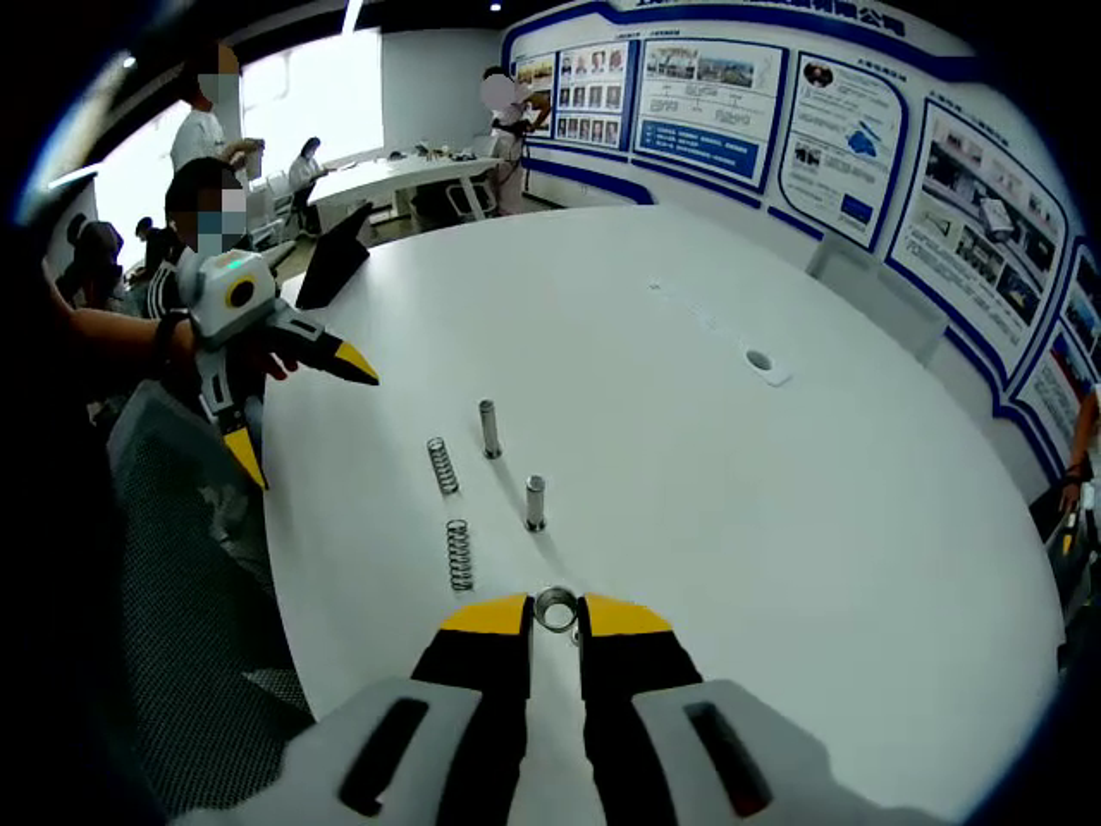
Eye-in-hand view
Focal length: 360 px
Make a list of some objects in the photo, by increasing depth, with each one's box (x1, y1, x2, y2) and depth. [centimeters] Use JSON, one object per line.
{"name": "metal cylindrical pin", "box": [525, 475, 545, 532], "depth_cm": 23.0}
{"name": "metal spring", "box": [446, 520, 473, 592], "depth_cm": 26.3}
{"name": "metal cylindrical pin", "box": [478, 399, 502, 459], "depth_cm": 27.6}
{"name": "metal spring", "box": [427, 437, 459, 496], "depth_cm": 30.2}
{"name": "white desk", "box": [263, 206, 1061, 824], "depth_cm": 36.9}
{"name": "white desk", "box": [308, 157, 499, 231], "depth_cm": 136.8}
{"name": "black mesh chair", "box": [413, 174, 497, 231], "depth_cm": 202.1}

